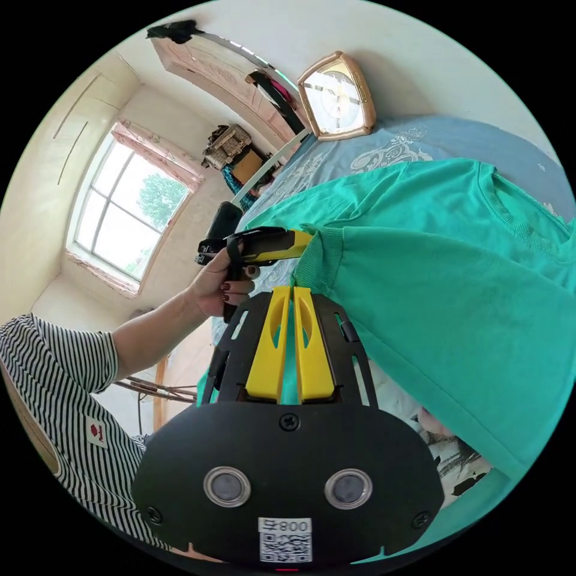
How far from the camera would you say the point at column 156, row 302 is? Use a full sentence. The camera sees the point at column 156, row 302 at a depth of 295.8 cm.
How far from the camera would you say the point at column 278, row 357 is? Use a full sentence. The camera sees the point at column 278, row 357 at a depth of 7.1 cm.
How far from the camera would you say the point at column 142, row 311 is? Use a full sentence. The camera sees the point at column 142, row 311 at a depth of 290.2 cm.
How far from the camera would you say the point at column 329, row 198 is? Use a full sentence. The camera sees the point at column 329, row 198 at a depth of 35.5 cm.
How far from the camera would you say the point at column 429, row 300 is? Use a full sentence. The camera sees the point at column 429, row 300 at a depth of 14.0 cm.
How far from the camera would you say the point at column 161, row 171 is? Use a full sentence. The camera sees the point at column 161, row 171 at a depth of 173.9 cm.
